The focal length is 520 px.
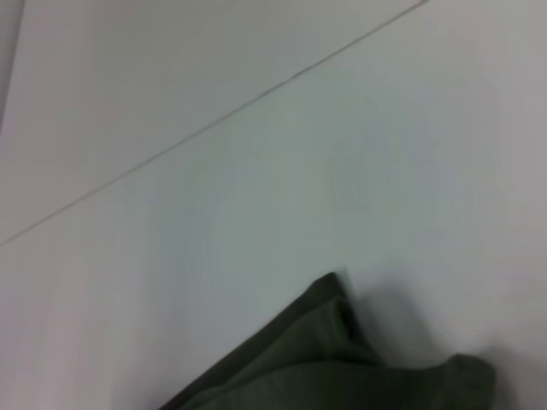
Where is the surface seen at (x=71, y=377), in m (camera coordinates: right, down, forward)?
(-0.183, 0.152, 0.462)

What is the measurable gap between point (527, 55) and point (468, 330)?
0.135 metres

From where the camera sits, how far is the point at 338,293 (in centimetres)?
28.7

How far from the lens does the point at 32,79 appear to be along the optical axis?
2.571 feet

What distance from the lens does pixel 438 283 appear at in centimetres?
25.1

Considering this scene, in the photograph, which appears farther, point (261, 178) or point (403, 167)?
point (261, 178)

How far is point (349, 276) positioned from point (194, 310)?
0.135 meters

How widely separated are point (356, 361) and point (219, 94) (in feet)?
0.836

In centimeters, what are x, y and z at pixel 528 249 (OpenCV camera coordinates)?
(10.8, 1.9, 22.7)

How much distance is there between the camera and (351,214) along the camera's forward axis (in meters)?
0.299

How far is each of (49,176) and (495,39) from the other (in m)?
0.534

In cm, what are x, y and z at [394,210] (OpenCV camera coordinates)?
(6.2, 0.2, 28.0)

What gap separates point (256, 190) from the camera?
0.362 meters

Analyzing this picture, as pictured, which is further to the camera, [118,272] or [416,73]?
[118,272]

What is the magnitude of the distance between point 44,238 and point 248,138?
1.077ft

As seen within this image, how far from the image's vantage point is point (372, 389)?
0.250 metres

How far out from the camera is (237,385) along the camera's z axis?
0.310 metres

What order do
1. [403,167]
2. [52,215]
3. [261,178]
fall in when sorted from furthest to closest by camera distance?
[52,215] > [261,178] > [403,167]

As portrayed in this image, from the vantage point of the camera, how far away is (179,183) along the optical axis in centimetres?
43.2

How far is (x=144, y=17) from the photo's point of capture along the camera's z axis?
22.59 inches

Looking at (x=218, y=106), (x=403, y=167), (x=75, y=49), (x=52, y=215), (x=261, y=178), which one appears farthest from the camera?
(x=75, y=49)

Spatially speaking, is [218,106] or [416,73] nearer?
[416,73]

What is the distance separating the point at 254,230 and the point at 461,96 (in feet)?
0.511
